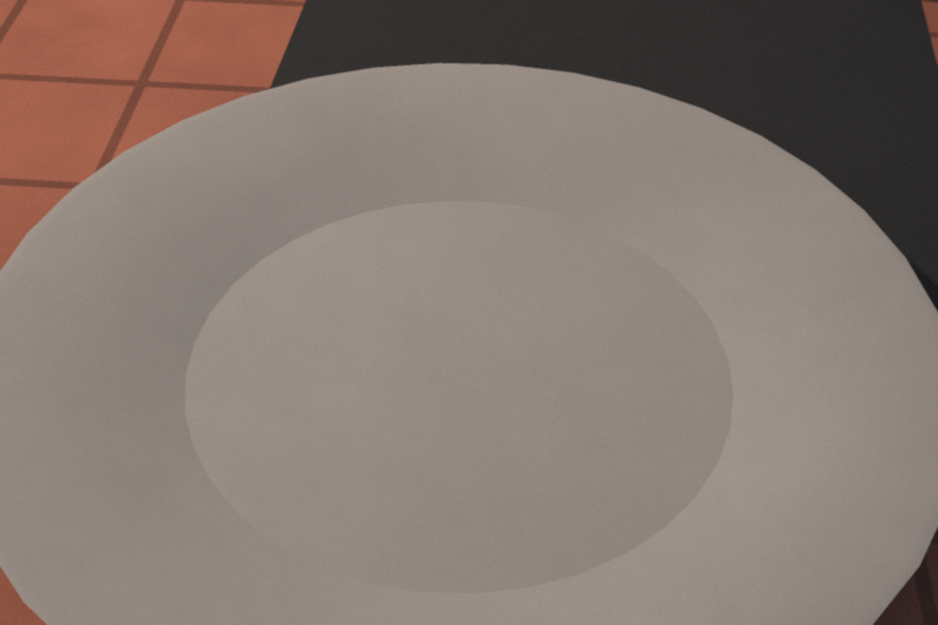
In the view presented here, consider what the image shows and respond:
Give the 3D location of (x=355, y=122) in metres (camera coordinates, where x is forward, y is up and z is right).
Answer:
(0.413, 0.058, -0.035)

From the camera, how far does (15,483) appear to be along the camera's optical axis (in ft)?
0.994

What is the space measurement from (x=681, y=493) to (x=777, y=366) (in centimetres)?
4.9

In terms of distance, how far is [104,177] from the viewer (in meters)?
0.384

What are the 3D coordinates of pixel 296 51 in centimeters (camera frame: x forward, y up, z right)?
(46.9, 9.1, -6.0)

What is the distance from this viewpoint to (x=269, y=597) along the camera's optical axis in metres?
0.291

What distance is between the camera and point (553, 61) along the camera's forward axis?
1.528 feet

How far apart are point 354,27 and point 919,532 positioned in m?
0.277

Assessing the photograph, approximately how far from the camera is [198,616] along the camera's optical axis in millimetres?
282

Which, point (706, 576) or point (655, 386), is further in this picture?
point (655, 386)

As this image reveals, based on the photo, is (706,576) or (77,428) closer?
(706,576)

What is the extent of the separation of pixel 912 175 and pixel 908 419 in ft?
0.409

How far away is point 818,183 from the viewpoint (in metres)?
0.385

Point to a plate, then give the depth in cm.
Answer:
(463, 369), 34.9 cm

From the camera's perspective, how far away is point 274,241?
0.385 metres

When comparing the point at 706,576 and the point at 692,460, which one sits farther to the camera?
the point at 692,460

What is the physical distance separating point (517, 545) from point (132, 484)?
0.090 m

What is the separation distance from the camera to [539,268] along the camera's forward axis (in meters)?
0.379
